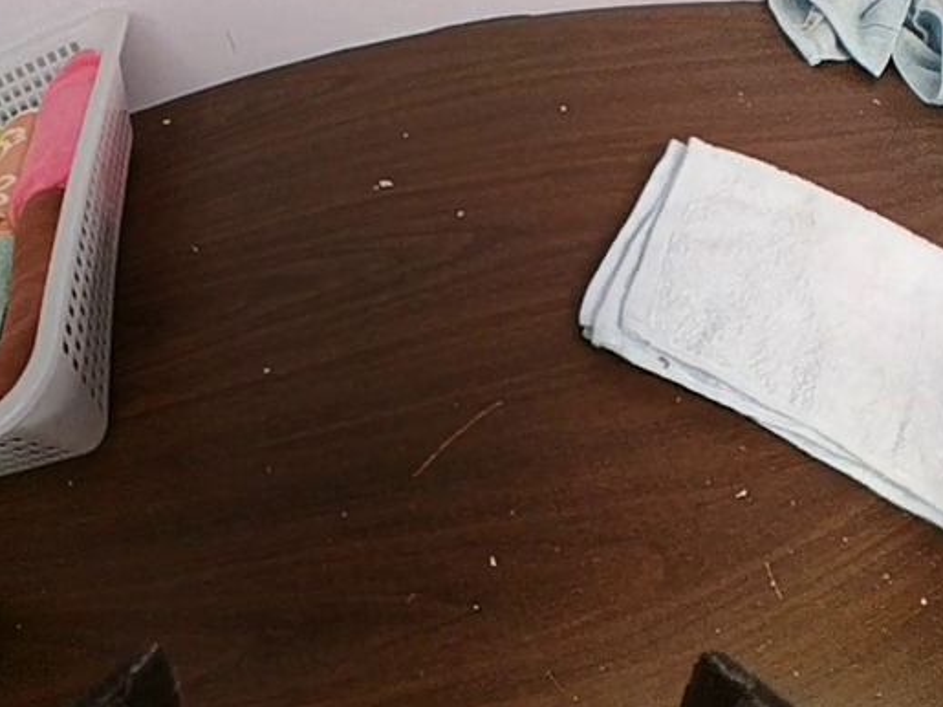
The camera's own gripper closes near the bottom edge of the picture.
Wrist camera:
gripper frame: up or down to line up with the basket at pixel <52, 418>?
Move down.
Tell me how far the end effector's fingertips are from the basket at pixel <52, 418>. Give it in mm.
The basket at pixel <52, 418> is 230 millimetres away.
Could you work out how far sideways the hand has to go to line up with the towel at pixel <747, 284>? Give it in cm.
Close to 16.8 centimetres right.
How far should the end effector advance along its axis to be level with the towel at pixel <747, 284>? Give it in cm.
22.8 centimetres from the fingertips.
